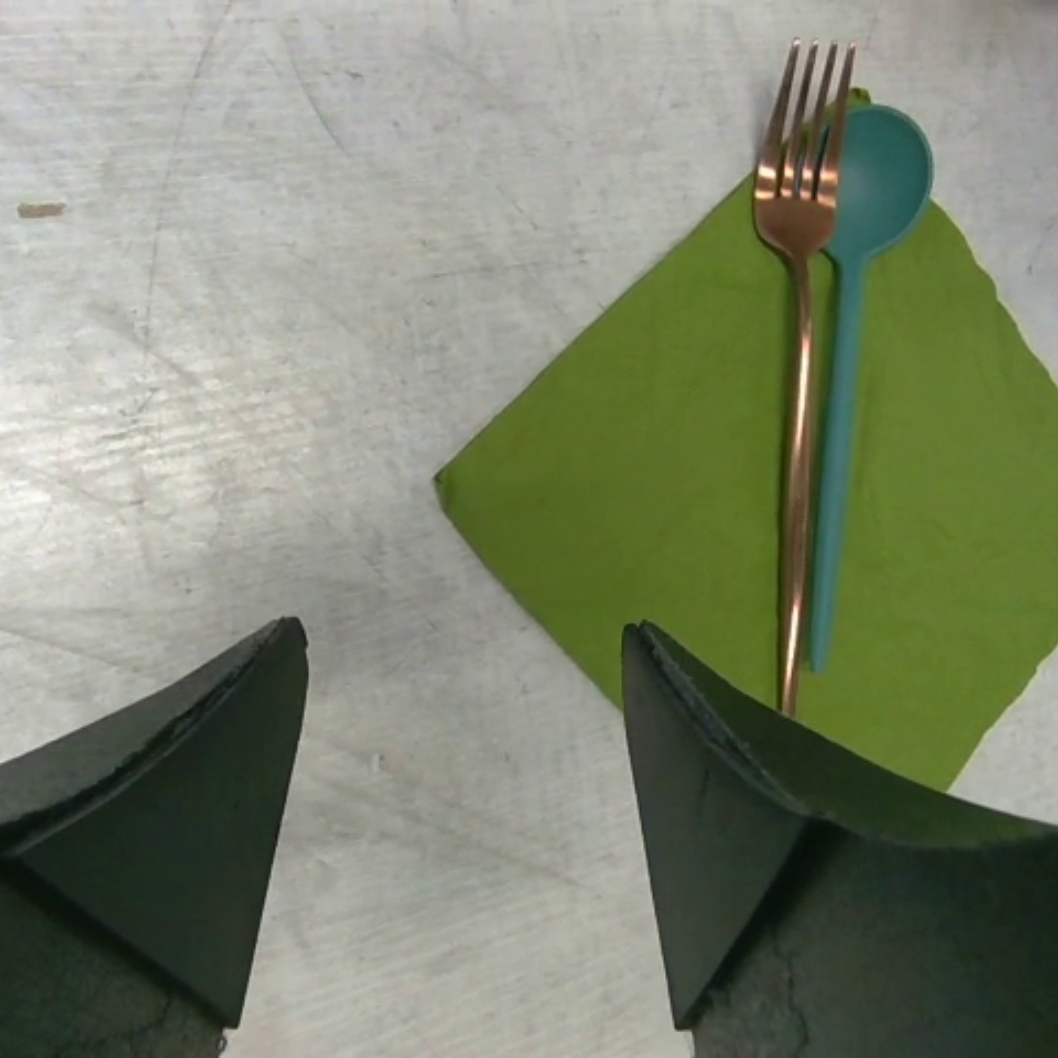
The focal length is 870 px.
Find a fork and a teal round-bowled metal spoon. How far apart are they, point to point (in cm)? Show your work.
Fork: at (796, 175), depth ≈ 27.3 cm
Teal round-bowled metal spoon: at (884, 170), depth ≈ 27.5 cm
Difference across the image ≈ 2.9 cm
Depth difference = 27.5 - 27.3 = 0.2 cm
Distance = √(difference across the image² + depth difference²) = √(2.9² + 0.2²) = 2.9 cm
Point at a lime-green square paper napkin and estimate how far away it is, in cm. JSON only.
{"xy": [616, 497], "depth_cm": 26.4}
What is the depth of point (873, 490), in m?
0.292
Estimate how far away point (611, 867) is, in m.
0.269
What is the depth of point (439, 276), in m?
0.249
